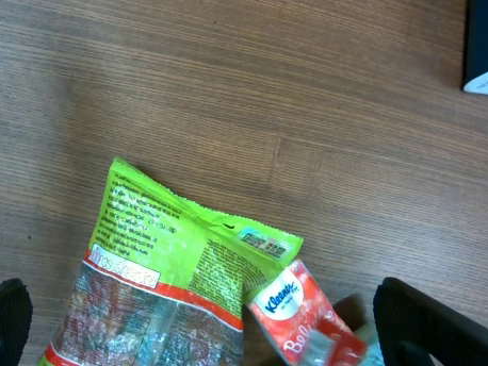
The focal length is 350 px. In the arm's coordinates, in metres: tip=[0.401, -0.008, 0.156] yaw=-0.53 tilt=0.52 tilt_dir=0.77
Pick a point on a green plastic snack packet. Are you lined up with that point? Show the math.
Green plastic snack packet: at (183, 260)
Where the gripper would land: (172, 235)
Error right in the image ≈ 0.008 m
Error up in the image ≈ -0.016 m
Image right, in the arm's axes = (cos(yaw), sin(yaw)) = (cos(-0.53), sin(-0.53)) = (0.863, -0.506)
Image up, in the arm's axes = (-sin(yaw), cos(yaw)) = (0.506, 0.863)
Move = error right × image right + error up × image up = 0.008 × (0.863, -0.506) + (-0.016) × (0.506, 0.863) = (-0.001, -0.018) m
New position = tip + move = (0.401, -0.008) + (-0.001, -0.018) = (0.400, -0.026) m
Distance to move = √((-0.001)² + (-0.018)²) = 0.018 m
Lined up (within 0.02 m)? 0.018 < 0.02, so yes
